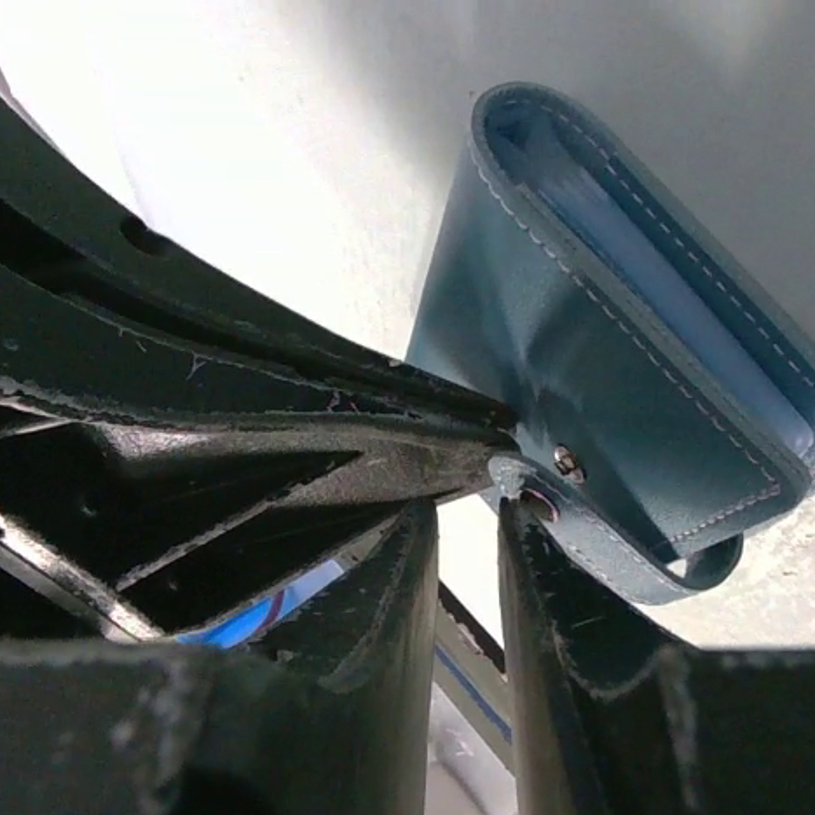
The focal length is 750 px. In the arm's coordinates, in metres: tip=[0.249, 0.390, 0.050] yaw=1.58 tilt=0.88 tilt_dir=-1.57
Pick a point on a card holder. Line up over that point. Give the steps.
Card holder: pixel (595, 315)
Going straight down, the gripper lands at: (588, 424)
Error right in the picture ≈ 0.012 m
Error up in the picture ≈ 0.051 m
Picture right, in the arm's axes = (cos(yaw), sin(yaw)) = (cos(1.58), sin(1.58)) = (-0.009, 1.000)
Picture up, in the arm's axes = (-sin(yaw), cos(yaw)) = (-1.000, -0.009)
Move = error right × picture right + error up × picture up = 0.012 × (-0.009, 1.000) + 0.051 × (-1.000, -0.009) = (-0.051, 0.012) m
Target = tip + move = (0.249, 0.390) + (-0.051, 0.012) = (0.198, 0.402) m
Length of the move = √((-0.051)² + 0.012²) = 0.052 m
Lined up already (within 0.02 m)? 0.052 ≥ 0.02, so no
